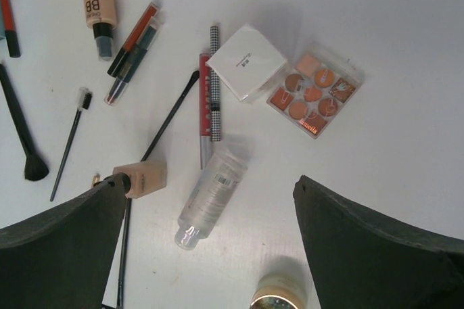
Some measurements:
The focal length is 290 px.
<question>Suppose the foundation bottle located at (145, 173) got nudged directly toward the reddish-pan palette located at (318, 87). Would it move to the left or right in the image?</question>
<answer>right</answer>
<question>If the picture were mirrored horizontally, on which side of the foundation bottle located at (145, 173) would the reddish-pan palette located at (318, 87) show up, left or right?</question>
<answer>left</answer>
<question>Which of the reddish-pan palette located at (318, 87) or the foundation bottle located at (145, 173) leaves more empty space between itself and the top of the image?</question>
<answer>the foundation bottle</answer>
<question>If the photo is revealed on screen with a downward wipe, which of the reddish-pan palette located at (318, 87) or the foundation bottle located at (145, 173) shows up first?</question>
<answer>the reddish-pan palette</answer>
